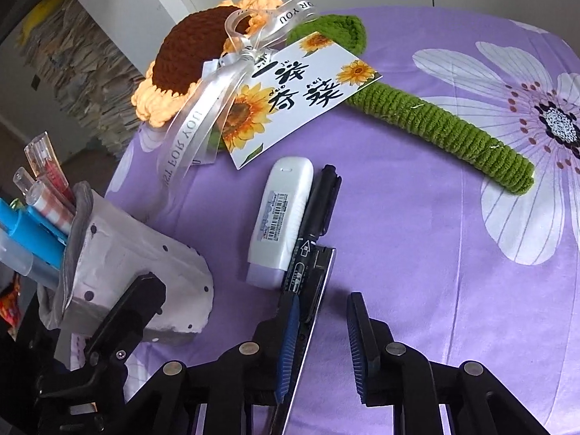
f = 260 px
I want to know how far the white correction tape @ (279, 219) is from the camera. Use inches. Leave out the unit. 5.3
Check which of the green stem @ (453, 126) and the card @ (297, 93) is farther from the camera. card
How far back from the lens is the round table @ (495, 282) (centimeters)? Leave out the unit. 11.0
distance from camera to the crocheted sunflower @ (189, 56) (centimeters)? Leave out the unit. 17.8
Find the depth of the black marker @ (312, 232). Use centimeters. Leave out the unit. 13.6
